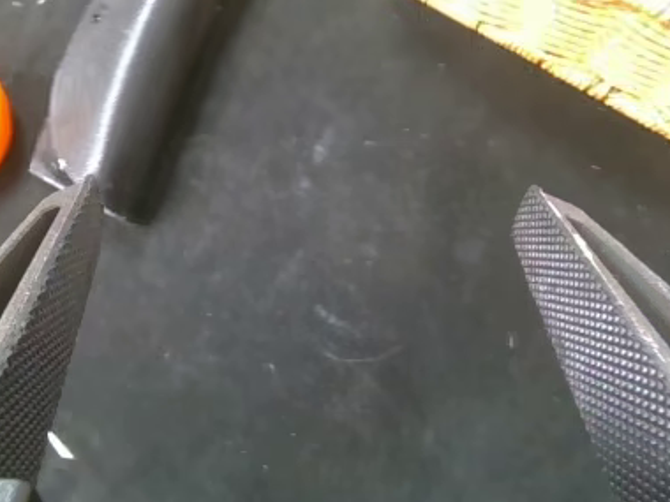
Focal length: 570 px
The depth of pixel [207, 194] is 10.6 in.
Subtracting the depth of pixel [598, 409] from that of pixel [159, 280] gives 6.2 in.
Measured from the camera, pixel [335, 441] is 9.5 in away.
The Euclidean distance from pixel [335, 441] to pixel [598, 409] measures 6.0 in.
The distance between the lens and pixel [126, 161] is 10.1 in.
Measured from the camera, pixel [521, 198] is 9.9 in away.
The direct distance between pixel [207, 194] and pixel [126, 161] works out to 1.6 in.
